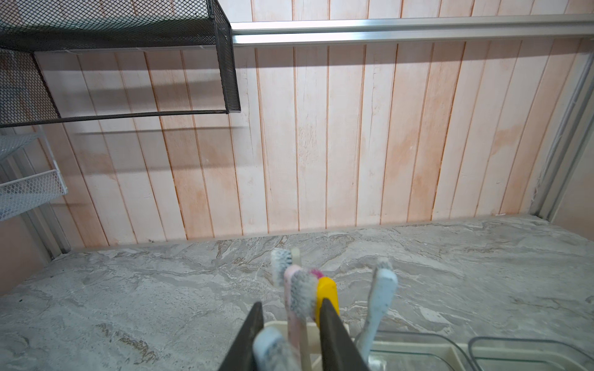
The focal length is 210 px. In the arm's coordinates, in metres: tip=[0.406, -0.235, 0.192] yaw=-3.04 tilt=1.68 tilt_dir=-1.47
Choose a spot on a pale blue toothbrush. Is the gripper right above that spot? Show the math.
Pale blue toothbrush: pixel (272, 348)
Where the gripper would land: (291, 307)
Gap right in the picture: about -0.006 m
Gap up in the picture: about -0.027 m
Picture right, in the arm's axes = (cos(yaw), sin(yaw)) = (cos(-3.04), sin(-3.04)) = (-0.995, -0.101)
Picture up, in the arm's axes = (-sin(yaw), cos(yaw)) = (0.101, -0.995)
Move = gap right * picture right + gap up * picture up = -0.006 * (-0.995, -0.101) + (-0.027) * (0.101, -0.995) = (0.003, 0.027) m
Target = tip + move = (0.406, -0.235) + (0.003, 0.027) = (0.409, -0.208) m
Length of the move = sqrt(0.003^2 + 0.027^2) = 0.027 m
Lined up (within 0.02 m)? 0.027 >= 0.02, so no
